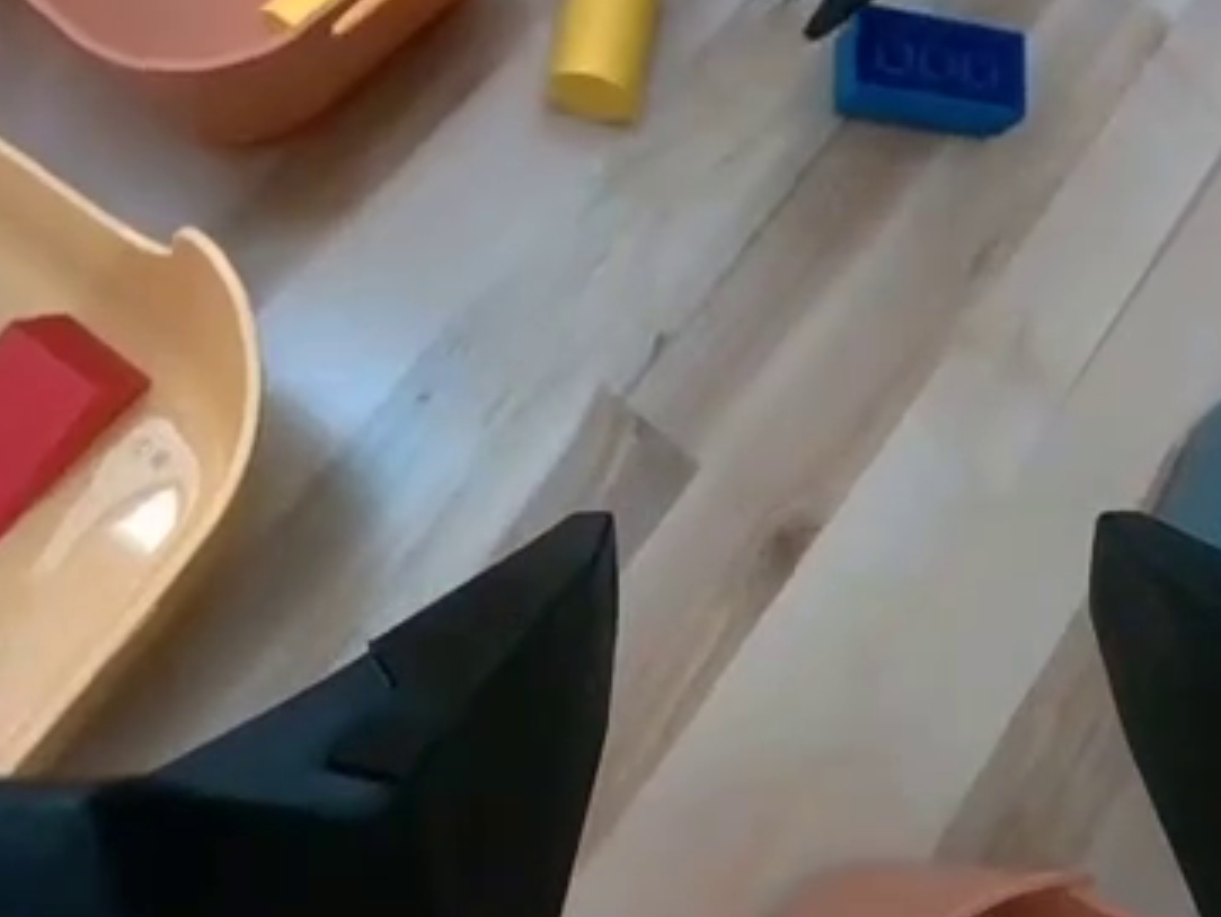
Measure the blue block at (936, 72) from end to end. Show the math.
Physical span ≈ 7.1 cm
Endpoints: (832, 60), (1026, 84)
Apparent span = √((1026 − 832)² + (84 − 60)²) = 195 px
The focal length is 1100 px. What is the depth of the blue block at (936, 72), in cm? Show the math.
Depth = focal length × physical span ÷ apparent span = 1100 × 7.1 ÷ 195 = 40.1 cm
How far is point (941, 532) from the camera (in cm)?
36.2
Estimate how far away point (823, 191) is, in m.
0.38
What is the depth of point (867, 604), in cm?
35.0
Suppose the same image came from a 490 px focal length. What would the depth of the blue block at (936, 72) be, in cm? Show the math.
Depth = focal length × physical span ÷ apparent span = 490 × 7.1 ÷ 195 = 17.8 cm
